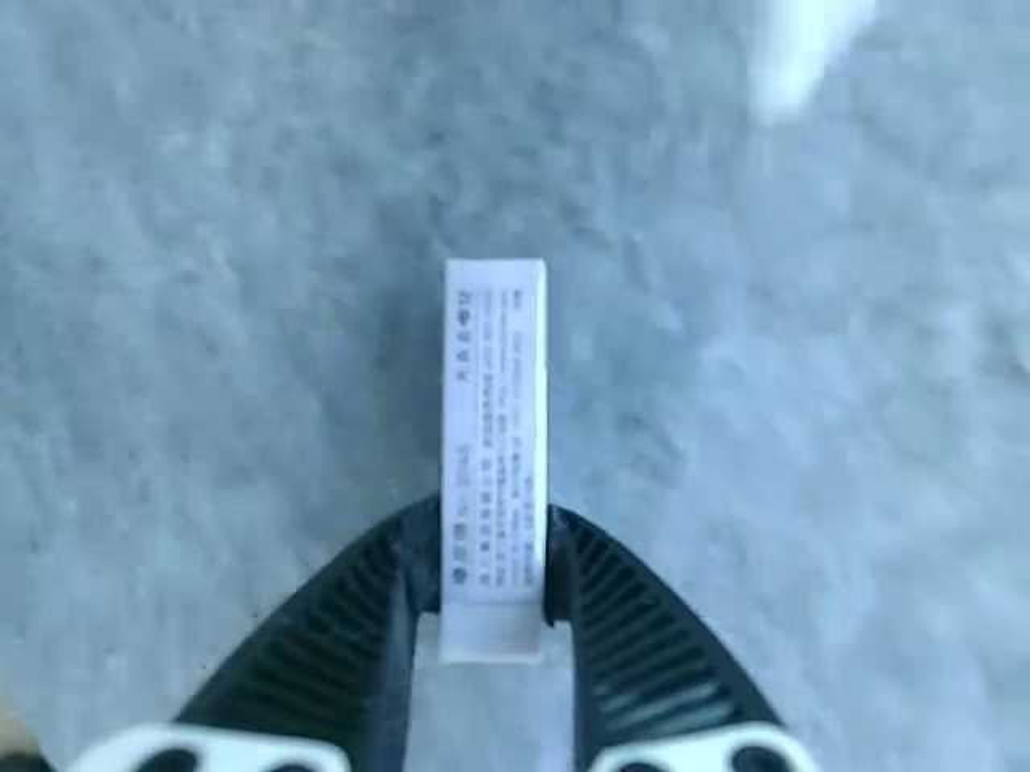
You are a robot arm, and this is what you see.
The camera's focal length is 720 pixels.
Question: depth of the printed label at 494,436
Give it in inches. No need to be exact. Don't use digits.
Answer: Four inches.

